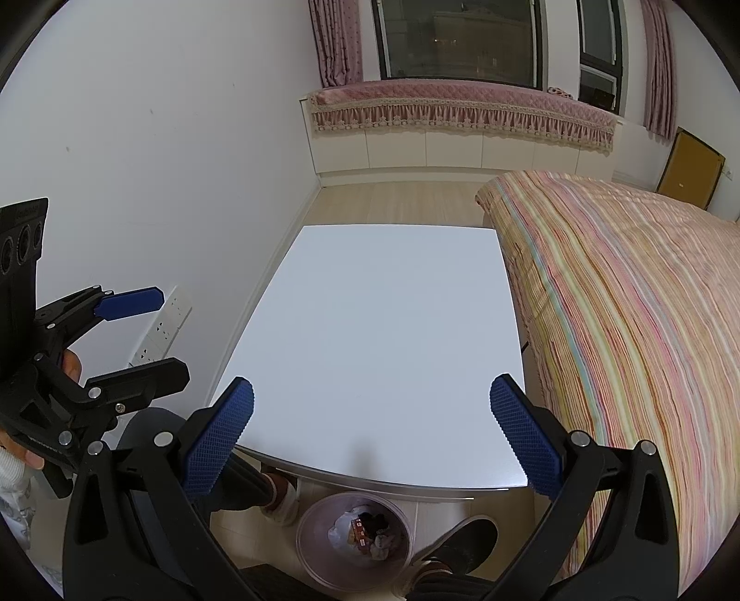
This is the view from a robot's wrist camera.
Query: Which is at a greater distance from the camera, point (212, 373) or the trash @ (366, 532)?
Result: Point (212, 373) is further away.
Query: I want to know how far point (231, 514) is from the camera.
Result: 53.8cm.
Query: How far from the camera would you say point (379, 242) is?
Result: Depth: 44.6cm.
